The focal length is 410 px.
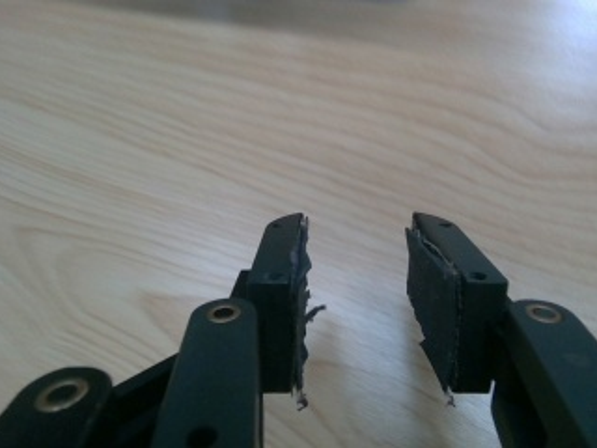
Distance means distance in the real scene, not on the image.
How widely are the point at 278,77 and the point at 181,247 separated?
97mm

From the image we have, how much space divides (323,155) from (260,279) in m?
0.10

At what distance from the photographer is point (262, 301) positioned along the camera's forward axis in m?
0.07

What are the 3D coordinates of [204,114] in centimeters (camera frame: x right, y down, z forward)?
(-4.3, -5.1, 19.1)

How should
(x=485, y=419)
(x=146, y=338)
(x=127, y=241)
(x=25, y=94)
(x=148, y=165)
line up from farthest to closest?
(x=25, y=94) > (x=148, y=165) > (x=127, y=241) > (x=146, y=338) > (x=485, y=419)

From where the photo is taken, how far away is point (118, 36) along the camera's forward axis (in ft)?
0.81

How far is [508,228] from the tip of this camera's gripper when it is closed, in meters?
0.06

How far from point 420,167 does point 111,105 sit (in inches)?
6.17

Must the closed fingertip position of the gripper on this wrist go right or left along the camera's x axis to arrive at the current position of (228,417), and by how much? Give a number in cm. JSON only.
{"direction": "left", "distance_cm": 2.4}

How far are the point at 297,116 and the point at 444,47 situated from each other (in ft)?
0.26

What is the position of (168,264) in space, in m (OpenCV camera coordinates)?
(-0.046, 0.014, 0.147)

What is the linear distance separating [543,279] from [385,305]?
0.05m

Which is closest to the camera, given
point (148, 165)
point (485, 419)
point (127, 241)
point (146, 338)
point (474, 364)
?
point (474, 364)

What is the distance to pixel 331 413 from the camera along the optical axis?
4.29 inches

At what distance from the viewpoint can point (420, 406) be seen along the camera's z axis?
105 mm

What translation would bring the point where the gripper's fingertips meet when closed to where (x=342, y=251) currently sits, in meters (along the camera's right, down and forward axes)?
(-0.001, 0.003, 0.025)

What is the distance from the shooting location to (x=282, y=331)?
75mm

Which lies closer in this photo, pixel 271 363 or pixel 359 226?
pixel 271 363

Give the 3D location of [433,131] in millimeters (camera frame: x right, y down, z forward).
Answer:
(54, -37, 158)

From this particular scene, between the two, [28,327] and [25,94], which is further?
[25,94]

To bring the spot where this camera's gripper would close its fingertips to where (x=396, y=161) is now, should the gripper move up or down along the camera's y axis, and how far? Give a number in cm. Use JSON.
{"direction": "up", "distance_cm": 3.0}

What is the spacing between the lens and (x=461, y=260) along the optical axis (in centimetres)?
7.5

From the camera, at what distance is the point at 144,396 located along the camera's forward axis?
0.211 ft

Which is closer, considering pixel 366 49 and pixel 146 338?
pixel 146 338

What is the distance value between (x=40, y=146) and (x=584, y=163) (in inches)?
9.22

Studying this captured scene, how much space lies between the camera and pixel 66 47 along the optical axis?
25.2 centimetres

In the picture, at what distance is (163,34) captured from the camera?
240mm
